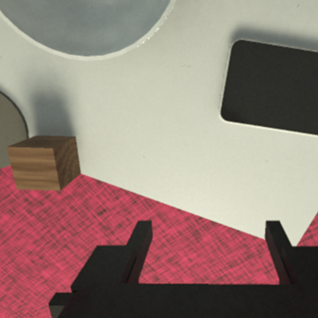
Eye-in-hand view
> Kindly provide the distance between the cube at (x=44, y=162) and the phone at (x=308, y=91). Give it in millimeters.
240 millimeters
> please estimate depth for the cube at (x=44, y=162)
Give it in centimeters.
24.8 centimeters
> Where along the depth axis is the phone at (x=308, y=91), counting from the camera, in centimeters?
21.2 centimeters
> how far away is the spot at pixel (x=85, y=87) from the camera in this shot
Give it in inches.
10.2 inches
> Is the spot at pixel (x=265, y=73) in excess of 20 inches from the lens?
no
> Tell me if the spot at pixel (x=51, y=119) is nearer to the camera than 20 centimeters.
no
